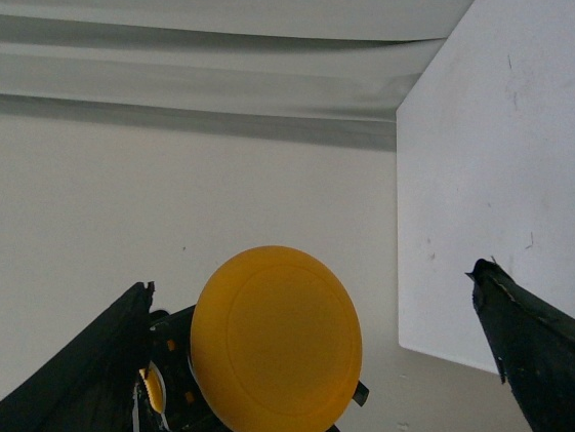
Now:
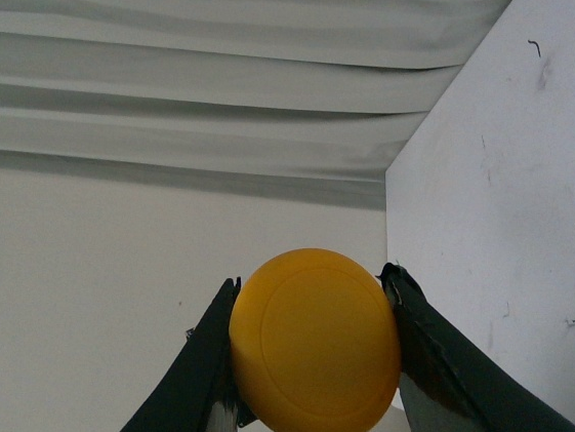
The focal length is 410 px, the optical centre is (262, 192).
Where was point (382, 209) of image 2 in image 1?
[393, 150]
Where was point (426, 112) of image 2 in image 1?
[445, 38]
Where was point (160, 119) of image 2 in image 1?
[155, 52]
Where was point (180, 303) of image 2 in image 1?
[185, 248]
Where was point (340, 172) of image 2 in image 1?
[349, 111]
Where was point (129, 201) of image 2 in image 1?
[128, 146]
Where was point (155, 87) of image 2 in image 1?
[146, 13]
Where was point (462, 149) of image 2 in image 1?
[484, 73]
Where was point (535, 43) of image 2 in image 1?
out of view
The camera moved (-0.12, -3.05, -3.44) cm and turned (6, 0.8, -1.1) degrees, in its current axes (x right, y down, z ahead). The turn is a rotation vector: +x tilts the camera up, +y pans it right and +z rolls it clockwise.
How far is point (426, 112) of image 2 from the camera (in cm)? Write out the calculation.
In image 1: (445, 38)
Lens distortion: small
Without the rotation = (445, 38) rotated by (-6, -0.8, 1.1) degrees = (435, 89)
Shift in y = 89 - 112 = -23 px
Pixels from centre = 89 - 192 = -103 px
Depth = (focal length * move down - pixels from centre * move ahead) / shift = (410 * (-3.05) - (-103) * (-3.44)) / (-23) = (-1250.5 - 354.32) / (-23) = -1604.82 / (-23) = 69.8 cm
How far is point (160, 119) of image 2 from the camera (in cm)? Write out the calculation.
In image 1: (155, 52)
Lens distortion: small
Without the rotation = (155, 52) rotated by (-6, -0.8, 1.1) degrees = (154, 96)
Shift in y = 96 - 119 = -23 px
Pixels from centre = 96 - 192 = -96 px
Depth = (focal length * move down - pixels from centre * move ahead) / shift = (410 * (-3.05) - (-96) * (-3.44)) / (-23) = (-1250.5 - 330.24) / (-23) = -1580.74 / (-23) = 68.7 cm
